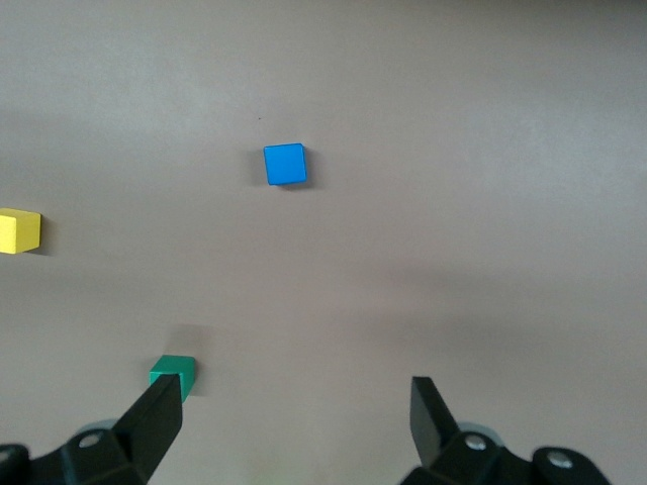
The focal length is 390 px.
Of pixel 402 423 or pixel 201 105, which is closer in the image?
pixel 201 105

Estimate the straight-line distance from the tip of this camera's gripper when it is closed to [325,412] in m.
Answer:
0.511

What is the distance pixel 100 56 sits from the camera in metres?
0.513

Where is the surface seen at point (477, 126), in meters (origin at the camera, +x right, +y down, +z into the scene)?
(0.213, -0.165, 0.548)

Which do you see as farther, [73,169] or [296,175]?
[73,169]

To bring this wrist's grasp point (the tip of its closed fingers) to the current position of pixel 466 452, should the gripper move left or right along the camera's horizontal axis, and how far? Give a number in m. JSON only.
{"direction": "right", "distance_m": 0.047}

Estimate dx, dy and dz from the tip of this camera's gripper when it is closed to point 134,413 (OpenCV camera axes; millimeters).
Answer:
(-48, -8, -45)

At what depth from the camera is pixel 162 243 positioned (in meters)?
0.566

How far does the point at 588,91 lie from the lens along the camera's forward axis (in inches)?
21.39

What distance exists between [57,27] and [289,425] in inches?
25.90

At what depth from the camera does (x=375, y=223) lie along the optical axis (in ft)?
1.872

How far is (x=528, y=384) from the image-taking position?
63.0 cm

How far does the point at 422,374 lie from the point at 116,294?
48.4 cm

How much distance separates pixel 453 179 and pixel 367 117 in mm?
151

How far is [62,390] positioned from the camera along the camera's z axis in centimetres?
60.5

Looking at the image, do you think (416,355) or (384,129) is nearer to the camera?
(384,129)

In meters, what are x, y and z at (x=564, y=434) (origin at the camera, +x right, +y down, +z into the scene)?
(0.400, 0.321, 0.650)

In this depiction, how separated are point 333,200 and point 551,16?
38.4 cm

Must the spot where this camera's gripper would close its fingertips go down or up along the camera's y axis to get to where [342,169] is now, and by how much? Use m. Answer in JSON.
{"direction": "up", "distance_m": 0.166}

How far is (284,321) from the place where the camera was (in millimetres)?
596

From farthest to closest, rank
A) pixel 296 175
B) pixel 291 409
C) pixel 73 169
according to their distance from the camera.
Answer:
pixel 291 409 > pixel 73 169 > pixel 296 175

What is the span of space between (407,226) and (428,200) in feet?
0.156

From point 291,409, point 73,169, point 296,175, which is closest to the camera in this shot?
point 296,175

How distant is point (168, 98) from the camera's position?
0.526 m

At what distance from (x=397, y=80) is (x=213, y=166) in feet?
0.919

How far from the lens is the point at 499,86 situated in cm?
53.8

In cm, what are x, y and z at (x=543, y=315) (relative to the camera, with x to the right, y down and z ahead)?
(34.0, 11.2, 60.8)
